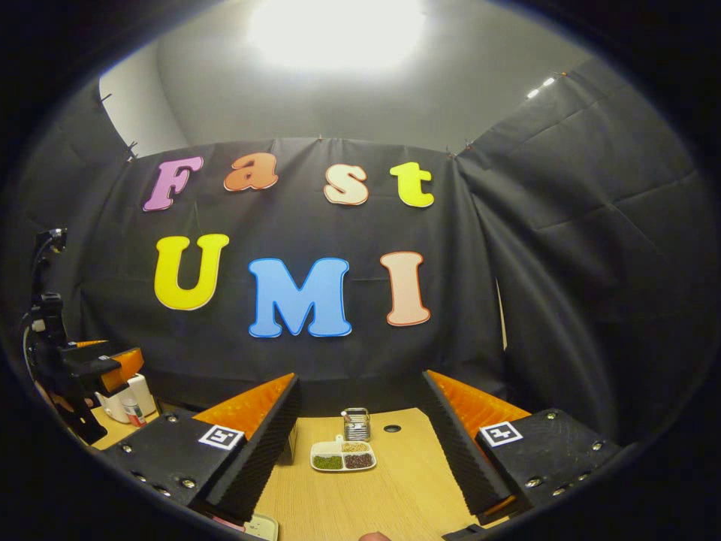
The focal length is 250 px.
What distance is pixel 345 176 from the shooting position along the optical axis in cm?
93.3

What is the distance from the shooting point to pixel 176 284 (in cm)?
69.8

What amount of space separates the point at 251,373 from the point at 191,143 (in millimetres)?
2584

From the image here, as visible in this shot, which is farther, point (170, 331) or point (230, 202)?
point (230, 202)

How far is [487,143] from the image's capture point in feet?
3.046

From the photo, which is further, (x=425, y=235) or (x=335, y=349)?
(x=425, y=235)

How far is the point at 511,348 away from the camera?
0.789m

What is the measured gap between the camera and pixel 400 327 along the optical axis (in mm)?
795

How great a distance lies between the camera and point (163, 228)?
2.405 feet

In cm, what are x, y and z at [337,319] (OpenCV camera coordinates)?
(-7.4, 18.0, 76.2)

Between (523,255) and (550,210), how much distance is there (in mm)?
242

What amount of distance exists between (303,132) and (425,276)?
2.123 meters

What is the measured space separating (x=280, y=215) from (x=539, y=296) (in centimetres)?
103.0

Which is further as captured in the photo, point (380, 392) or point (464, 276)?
point (464, 276)

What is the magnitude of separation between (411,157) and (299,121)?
5.010 ft

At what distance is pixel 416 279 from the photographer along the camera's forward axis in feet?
2.799

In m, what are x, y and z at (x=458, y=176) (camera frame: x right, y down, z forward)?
(0.500, -0.543, 1.074)

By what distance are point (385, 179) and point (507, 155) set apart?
59.9cm

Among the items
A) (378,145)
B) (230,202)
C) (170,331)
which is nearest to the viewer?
(170,331)

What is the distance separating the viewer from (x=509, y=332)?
81.0cm

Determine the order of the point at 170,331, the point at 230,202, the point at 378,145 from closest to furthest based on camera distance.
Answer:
the point at 170,331 < the point at 230,202 < the point at 378,145

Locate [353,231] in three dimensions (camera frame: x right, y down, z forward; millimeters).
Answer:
(-26, -159, 861)

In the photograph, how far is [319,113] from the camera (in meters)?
1.791
